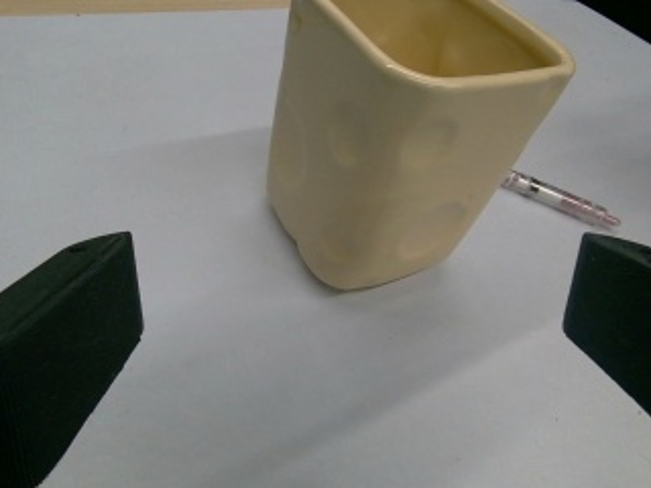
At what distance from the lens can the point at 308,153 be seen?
172 millimetres

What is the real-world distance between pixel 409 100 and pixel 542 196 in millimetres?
187

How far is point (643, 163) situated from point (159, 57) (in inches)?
14.41

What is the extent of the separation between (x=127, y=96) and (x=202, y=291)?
0.483ft

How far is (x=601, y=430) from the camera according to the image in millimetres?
189

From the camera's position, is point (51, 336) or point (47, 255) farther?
point (47, 255)

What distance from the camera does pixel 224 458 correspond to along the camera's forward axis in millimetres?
152

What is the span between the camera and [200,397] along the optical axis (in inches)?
6.42

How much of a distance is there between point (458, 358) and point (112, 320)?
0.157 metres

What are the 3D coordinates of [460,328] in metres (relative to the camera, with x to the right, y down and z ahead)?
(0.063, 0.040, 0.207)

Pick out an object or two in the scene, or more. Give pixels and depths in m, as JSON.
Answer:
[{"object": "pen", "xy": [560, 196], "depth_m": 0.274}, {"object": "cup", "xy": [411, 143], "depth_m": 0.137}]

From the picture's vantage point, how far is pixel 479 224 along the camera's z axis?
25.5 centimetres

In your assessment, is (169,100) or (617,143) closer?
(169,100)

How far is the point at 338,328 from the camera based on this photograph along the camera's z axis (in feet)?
0.635

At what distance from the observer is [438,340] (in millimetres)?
200

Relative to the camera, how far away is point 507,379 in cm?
19.5

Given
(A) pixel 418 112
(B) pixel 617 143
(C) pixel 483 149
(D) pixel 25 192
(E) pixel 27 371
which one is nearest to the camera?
(E) pixel 27 371

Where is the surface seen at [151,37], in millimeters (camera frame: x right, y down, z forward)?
(-123, -146, 310)
